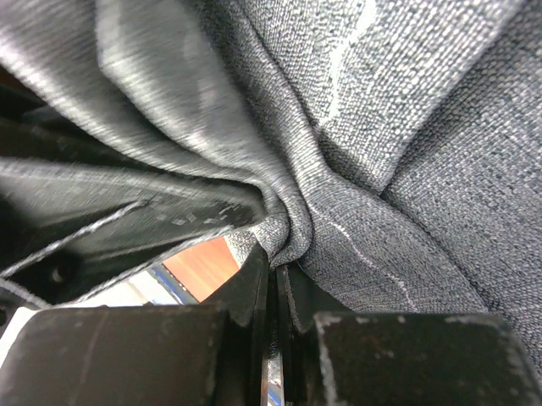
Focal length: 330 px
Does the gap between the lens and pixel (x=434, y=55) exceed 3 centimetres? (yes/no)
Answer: Yes.
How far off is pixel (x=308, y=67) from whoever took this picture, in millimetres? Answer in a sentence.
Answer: Pixel (x=308, y=67) has a depth from the camera of 78 millimetres.
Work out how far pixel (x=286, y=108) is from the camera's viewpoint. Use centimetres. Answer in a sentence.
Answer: Measured from the camera, pixel (x=286, y=108) is 8.8 centimetres away.
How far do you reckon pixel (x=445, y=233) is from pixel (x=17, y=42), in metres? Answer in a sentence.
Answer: The vector from pixel (x=445, y=233) to pixel (x=17, y=42) has a length of 0.102 metres.
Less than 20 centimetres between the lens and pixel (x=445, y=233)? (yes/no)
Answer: Yes.
